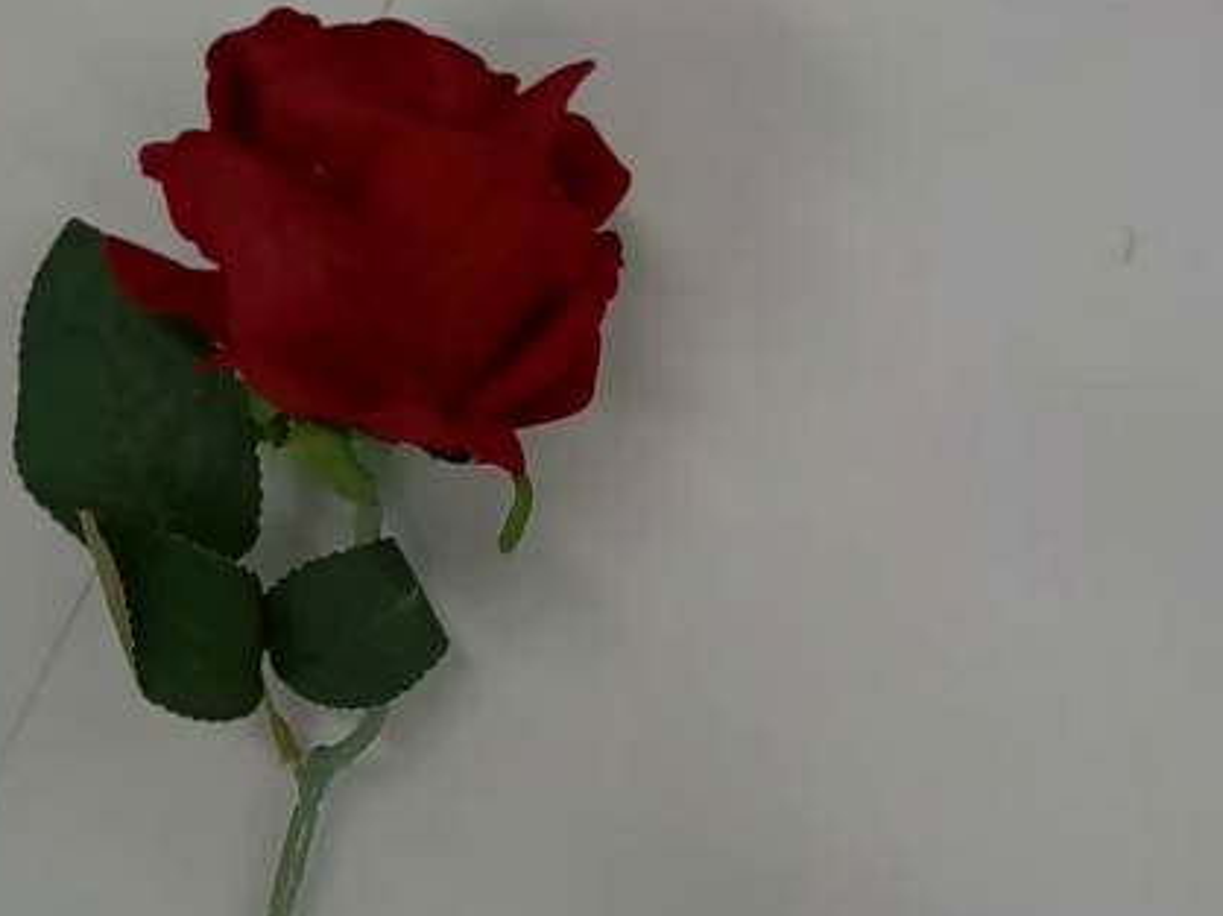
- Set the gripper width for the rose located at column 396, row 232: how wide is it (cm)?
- 7.5 cm.
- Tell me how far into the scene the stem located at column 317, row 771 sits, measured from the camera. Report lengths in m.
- 0.244 m.
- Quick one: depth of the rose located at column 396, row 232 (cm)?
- 16.2 cm.
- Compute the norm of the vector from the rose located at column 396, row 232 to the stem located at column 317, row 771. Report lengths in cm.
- 12.3 cm.
